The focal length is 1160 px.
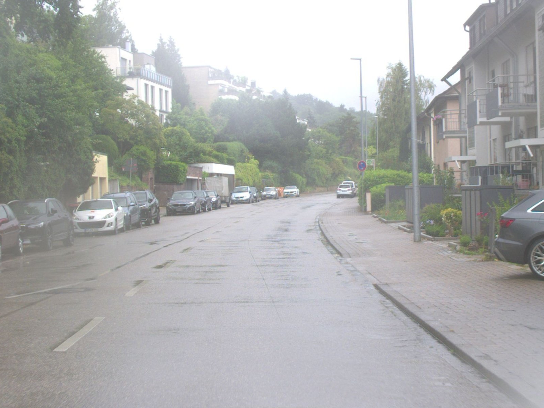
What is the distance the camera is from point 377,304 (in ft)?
56.6

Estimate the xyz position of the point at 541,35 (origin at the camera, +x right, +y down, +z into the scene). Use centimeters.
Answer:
(904, -561, 3920)

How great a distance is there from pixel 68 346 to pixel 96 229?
31.9m

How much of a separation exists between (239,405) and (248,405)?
64 mm

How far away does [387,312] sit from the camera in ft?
52.6

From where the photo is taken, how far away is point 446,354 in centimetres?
1171

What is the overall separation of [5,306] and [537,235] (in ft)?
25.9

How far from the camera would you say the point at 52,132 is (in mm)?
48254

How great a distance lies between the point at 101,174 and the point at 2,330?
45.8 metres

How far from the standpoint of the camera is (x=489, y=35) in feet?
176

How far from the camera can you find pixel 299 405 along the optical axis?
8.74m

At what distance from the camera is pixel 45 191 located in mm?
48957

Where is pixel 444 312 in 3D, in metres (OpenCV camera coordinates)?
(2.24, 1.40, 15.12)

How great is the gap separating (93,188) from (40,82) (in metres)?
10.7

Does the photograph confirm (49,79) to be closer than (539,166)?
No

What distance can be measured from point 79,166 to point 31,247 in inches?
963

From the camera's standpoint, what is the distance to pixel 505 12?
51193 millimetres

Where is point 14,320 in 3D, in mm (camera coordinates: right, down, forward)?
(-3254, 1465, 14666)

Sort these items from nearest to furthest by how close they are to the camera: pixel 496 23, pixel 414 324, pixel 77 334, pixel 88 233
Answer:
pixel 77 334 < pixel 414 324 < pixel 88 233 < pixel 496 23

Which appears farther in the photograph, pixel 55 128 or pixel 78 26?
pixel 78 26

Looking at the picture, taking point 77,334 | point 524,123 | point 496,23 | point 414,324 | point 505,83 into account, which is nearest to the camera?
point 77,334

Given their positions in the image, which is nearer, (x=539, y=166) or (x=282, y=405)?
(x=282, y=405)

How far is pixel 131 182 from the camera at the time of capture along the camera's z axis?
257 feet
